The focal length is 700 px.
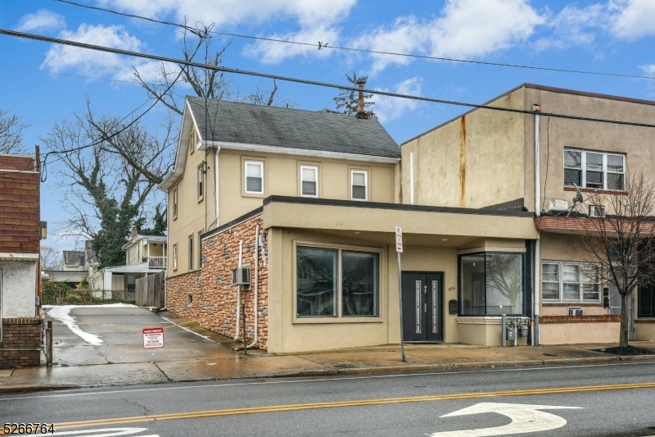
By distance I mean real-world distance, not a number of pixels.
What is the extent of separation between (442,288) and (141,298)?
78.6 feet

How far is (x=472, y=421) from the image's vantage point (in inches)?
350

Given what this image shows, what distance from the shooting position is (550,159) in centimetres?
2119

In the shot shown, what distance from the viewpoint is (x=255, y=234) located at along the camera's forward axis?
19250mm

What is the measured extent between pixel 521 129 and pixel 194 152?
1432 cm

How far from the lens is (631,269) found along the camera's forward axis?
803 inches

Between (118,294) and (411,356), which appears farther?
(118,294)

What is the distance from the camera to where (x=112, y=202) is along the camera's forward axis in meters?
52.5

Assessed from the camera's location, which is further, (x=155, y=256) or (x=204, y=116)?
(x=155, y=256)

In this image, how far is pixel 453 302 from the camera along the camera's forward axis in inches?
850

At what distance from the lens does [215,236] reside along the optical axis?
24.4 metres

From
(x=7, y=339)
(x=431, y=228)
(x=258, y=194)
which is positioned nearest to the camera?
(x=7, y=339)

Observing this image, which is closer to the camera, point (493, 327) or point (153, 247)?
point (493, 327)

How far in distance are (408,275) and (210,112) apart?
1194 cm

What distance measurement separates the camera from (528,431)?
27.2 ft

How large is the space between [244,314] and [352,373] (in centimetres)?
387

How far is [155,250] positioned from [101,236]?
602 centimetres

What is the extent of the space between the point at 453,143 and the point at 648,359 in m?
9.64

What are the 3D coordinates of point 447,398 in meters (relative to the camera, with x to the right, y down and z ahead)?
(1.85, 2.78, 10.79)

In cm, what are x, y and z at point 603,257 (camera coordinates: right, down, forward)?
(868, 124, 2198)

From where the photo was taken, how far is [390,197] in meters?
29.3

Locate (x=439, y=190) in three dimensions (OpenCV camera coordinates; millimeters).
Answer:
(4084, -1017, 25562)

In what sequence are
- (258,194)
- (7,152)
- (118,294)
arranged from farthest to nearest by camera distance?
(118,294)
(7,152)
(258,194)
